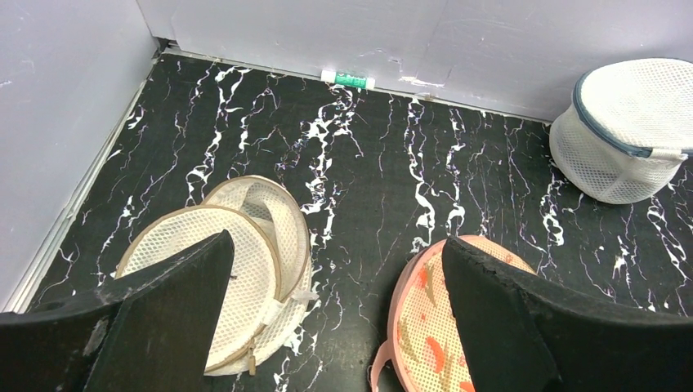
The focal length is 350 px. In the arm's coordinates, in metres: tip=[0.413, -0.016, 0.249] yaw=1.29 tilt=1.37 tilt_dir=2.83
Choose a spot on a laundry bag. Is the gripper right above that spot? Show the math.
Laundry bag: at (622, 132)
Where the gripper would land: (308, 329)
Offset right in the image ≈ 0.331 m
Offset up in the image ≈ 0.194 m
Image right, in the arm's axes = (cos(yaw), sin(yaw)) = (cos(1.29), sin(1.29)) = (0.277, 0.961)
Image up, in the arm's axes = (-sin(yaw), cos(yaw)) = (-0.961, 0.277)
Move = offset right × image right + offset up × image up = 0.331 × (0.277, 0.961) + 0.194 × (-0.961, 0.277) = (-0.095, 0.372) m
New position = tip + move = (0.413, -0.016) + (-0.095, 0.372) = (0.318, 0.356) m
Distance to move = √((-0.095)² + 0.372²) = 0.384 m
Lined up (within 0.02 m)? 0.384 ≥ 0.02, so no
